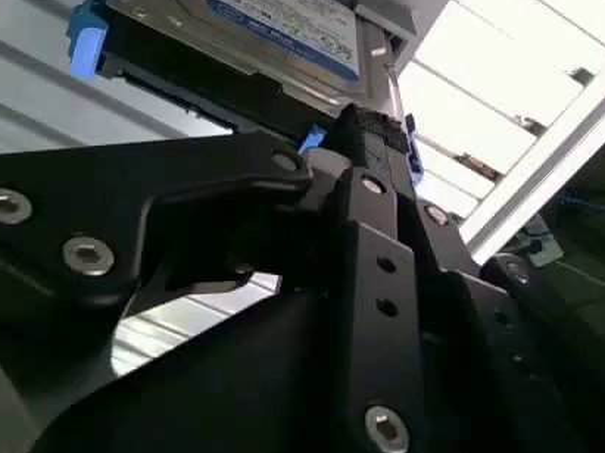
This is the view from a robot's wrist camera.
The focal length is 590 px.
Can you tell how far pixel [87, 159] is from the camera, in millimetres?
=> About 87 mm.
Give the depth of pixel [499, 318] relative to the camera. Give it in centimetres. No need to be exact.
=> About 9 cm.
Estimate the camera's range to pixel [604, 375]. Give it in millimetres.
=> About 95 mm.
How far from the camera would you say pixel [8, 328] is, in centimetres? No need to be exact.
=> About 7 cm.
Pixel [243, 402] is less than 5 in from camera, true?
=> Yes.
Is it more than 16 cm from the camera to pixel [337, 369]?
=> No.
